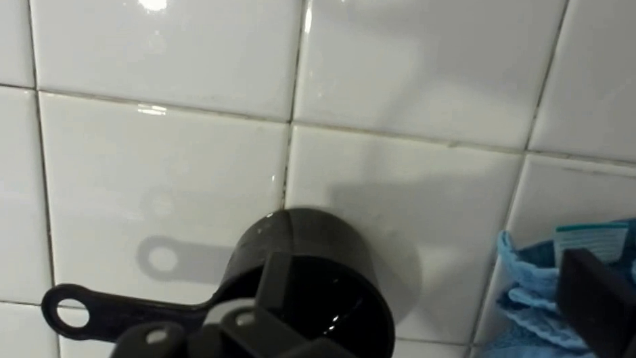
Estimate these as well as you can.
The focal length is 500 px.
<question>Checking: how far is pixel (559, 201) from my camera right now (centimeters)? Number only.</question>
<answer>23.8</answer>
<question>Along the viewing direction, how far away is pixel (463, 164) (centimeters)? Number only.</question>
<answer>23.2</answer>
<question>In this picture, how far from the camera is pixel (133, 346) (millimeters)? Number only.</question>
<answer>104</answer>
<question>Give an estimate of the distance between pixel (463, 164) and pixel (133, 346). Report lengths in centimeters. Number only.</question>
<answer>17.2</answer>
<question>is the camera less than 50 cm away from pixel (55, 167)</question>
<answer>Yes</answer>
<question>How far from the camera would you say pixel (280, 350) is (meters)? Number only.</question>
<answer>0.098</answer>
